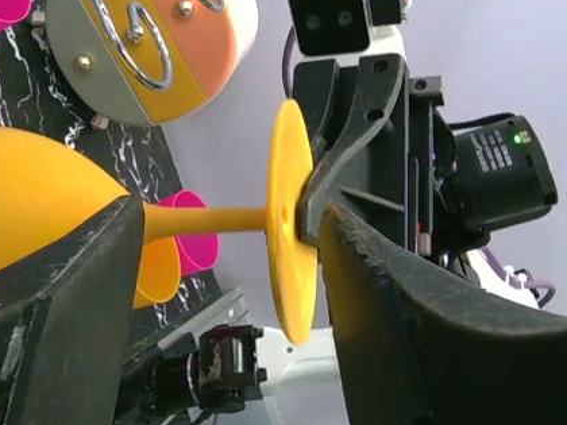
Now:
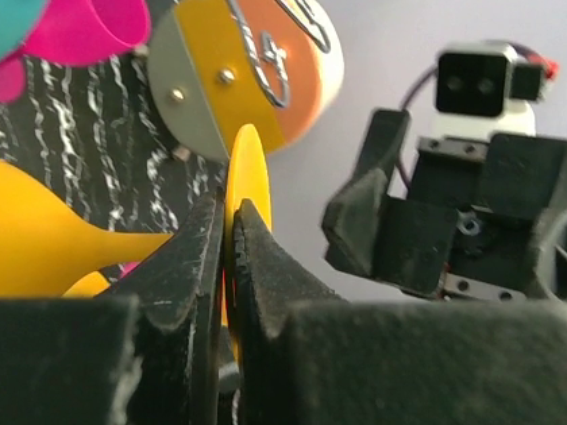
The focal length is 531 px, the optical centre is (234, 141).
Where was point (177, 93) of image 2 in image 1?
[83, 60]
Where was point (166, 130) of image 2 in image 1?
[80, 100]
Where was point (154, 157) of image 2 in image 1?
[71, 130]
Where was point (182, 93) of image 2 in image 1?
[89, 59]
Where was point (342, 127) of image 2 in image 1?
[265, 71]
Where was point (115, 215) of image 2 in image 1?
hidden
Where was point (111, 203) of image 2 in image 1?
hidden
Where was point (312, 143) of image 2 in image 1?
[237, 91]
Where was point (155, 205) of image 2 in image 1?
hidden
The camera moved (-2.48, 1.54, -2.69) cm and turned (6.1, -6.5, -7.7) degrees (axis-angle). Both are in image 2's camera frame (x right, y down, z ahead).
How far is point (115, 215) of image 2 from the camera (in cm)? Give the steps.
In image 1: hidden, so can't triangulate
Depth ~ 61.8 cm
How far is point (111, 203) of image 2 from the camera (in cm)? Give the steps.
In image 1: hidden, so can't triangulate
Depth ~ 61.7 cm
